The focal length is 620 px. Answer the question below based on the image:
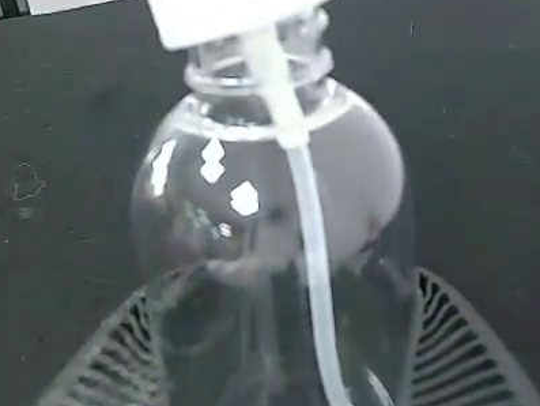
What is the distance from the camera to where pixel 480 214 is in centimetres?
19.4

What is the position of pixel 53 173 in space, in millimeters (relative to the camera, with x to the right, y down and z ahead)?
(-73, -10, 217)

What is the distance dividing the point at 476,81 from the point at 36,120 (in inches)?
6.83

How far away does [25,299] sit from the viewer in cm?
18.0

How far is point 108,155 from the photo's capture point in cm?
22.1

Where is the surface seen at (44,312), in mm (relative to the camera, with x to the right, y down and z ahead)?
(-61, 29, 176)

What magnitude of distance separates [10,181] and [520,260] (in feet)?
0.545

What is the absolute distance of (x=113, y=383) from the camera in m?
0.096

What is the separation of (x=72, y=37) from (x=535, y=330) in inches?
8.74

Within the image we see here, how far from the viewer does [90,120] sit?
235mm

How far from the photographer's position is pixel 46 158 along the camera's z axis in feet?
0.728

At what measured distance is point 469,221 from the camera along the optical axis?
19.2 cm

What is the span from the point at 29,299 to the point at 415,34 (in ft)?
0.647

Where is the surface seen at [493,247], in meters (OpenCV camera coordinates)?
(0.067, 0.014, 0.183)

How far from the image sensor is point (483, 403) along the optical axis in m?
0.087

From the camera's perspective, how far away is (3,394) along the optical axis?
0.160 metres

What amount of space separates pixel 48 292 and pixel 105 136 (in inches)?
2.67
